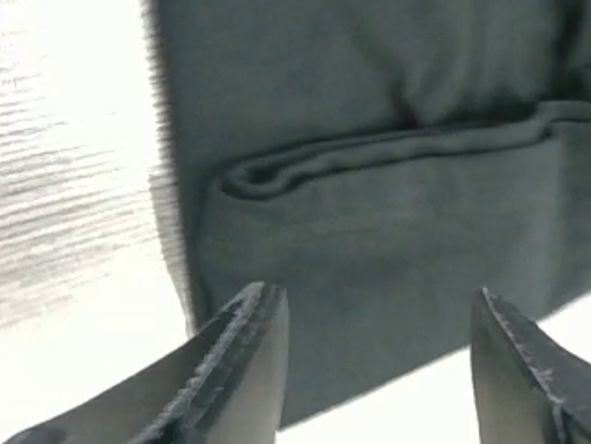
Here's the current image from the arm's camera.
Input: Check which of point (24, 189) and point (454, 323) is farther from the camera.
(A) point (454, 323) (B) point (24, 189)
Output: (A) point (454, 323)
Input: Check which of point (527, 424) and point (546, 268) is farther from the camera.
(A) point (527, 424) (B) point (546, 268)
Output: (B) point (546, 268)
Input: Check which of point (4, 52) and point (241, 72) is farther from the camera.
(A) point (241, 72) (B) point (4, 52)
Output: (A) point (241, 72)
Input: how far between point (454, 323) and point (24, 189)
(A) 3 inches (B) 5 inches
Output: (B) 5 inches
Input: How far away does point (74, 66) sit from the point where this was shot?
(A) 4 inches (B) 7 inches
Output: (B) 7 inches
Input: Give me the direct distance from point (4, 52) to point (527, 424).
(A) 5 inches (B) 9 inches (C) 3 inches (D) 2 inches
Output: (A) 5 inches
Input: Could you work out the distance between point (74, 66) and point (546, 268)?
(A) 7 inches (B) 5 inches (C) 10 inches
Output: (A) 7 inches
